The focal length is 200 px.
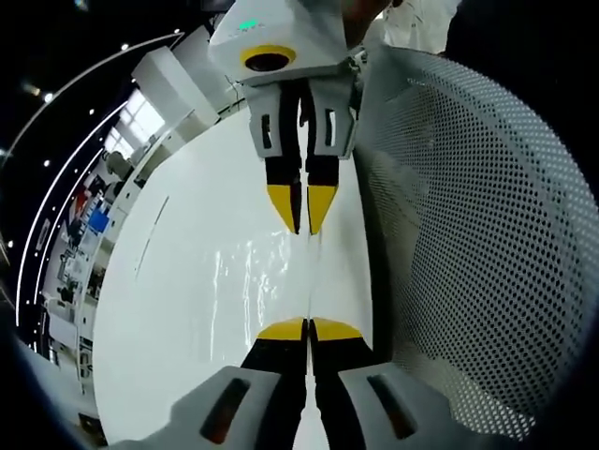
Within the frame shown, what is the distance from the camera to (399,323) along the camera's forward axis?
0.498 feet

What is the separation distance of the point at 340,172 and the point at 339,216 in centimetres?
7.7

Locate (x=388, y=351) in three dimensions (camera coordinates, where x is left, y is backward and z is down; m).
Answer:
(-0.078, -0.145, 0.116)

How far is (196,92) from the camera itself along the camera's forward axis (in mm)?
3024

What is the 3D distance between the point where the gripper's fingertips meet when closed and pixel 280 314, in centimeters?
9.0

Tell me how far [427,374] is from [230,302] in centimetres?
23.5

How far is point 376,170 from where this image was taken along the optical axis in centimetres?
22.8

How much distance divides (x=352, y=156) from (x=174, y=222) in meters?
0.43

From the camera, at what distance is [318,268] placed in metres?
0.21

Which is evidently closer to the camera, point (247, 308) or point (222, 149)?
point (247, 308)

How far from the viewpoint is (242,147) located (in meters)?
0.47

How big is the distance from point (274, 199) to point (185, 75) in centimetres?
476.5

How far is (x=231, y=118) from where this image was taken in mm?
718

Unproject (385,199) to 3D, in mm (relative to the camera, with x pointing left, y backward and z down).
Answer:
(-92, -213, -30)

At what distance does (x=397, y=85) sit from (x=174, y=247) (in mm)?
469

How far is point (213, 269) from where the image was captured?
27.5 centimetres

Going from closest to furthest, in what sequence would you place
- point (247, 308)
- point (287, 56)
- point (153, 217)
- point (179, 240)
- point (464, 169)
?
point (287, 56)
point (464, 169)
point (247, 308)
point (179, 240)
point (153, 217)

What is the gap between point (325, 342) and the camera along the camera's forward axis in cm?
7.7

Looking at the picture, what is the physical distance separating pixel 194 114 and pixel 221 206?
13.202ft

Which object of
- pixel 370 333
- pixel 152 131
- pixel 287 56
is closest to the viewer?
pixel 287 56

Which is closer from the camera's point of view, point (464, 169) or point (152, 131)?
point (464, 169)

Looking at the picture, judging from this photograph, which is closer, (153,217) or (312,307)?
(312,307)

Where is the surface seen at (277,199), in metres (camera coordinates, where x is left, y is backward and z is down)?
(0.022, -0.161, -0.022)

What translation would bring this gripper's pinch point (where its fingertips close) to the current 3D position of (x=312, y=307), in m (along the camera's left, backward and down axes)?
(-0.010, -0.065, 0.033)

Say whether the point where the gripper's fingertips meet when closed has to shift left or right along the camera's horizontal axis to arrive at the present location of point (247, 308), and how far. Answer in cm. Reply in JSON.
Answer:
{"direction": "left", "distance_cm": 6.6}

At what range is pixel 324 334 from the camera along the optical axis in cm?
8.5

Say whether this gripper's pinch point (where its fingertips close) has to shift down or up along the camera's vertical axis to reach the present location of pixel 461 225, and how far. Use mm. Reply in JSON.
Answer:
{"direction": "up", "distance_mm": 51}
